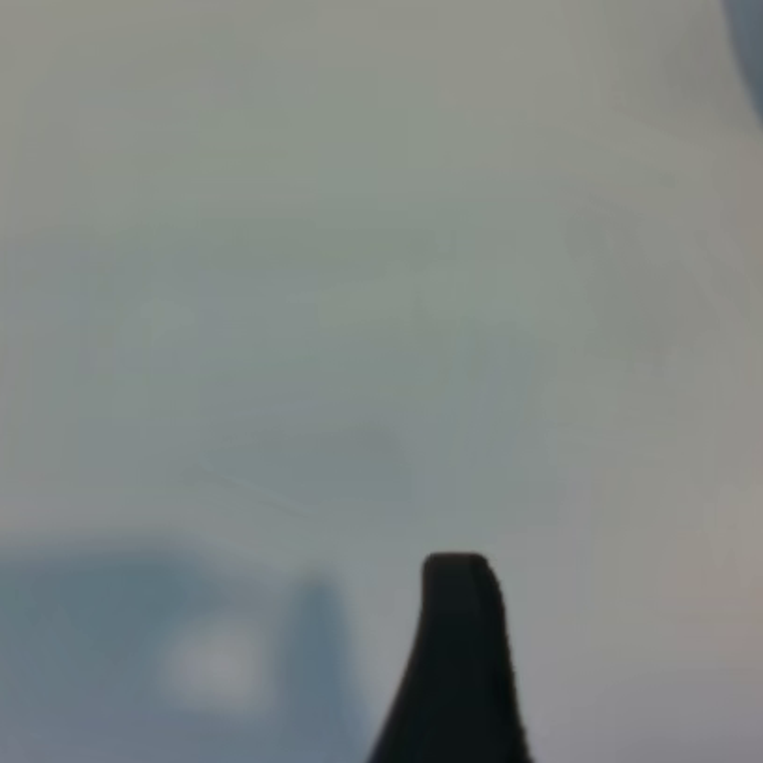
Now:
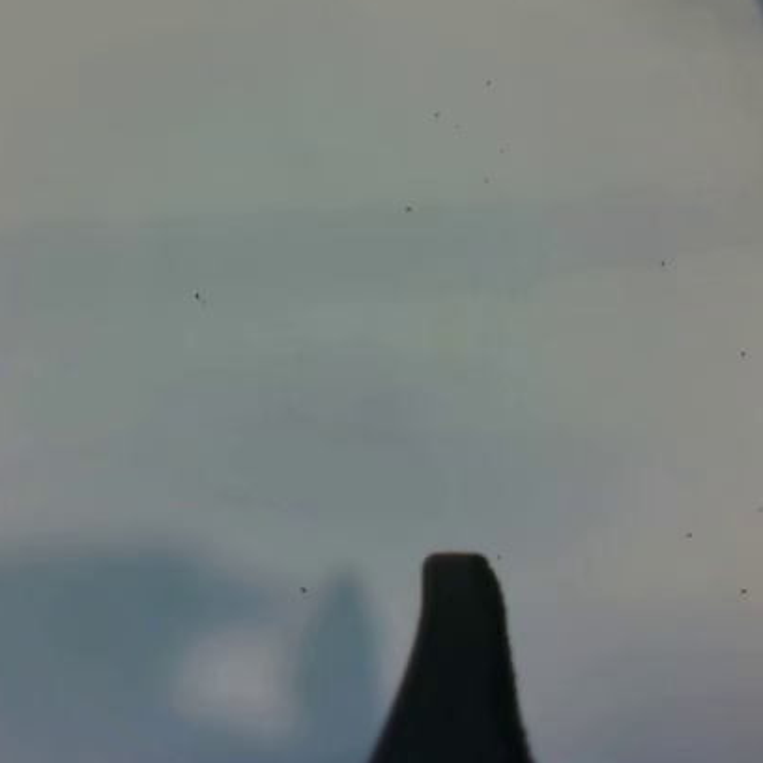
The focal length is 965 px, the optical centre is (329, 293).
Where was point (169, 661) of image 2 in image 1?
out of view
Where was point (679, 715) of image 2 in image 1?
out of view
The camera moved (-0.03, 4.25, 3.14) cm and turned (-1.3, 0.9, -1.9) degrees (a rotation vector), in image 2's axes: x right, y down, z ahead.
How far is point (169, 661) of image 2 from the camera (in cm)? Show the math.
In image 1: out of view, so can't triangulate
Depth by eye ≈ 32.7 cm
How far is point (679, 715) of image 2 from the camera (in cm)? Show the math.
In image 1: out of view, so can't triangulate
Depth by eye ≈ 32.7 cm
